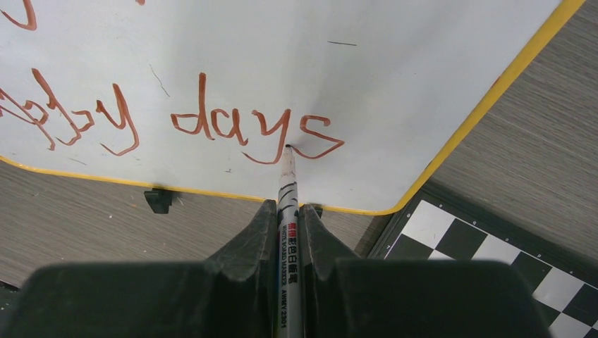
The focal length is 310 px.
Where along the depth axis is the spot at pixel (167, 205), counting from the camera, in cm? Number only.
28.1
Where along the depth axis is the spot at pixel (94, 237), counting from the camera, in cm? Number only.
31.7
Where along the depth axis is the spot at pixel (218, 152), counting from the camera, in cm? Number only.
20.6
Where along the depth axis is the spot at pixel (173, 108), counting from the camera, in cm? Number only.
17.0
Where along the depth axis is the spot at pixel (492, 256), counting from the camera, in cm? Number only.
28.3
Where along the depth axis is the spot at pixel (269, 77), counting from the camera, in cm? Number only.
14.1
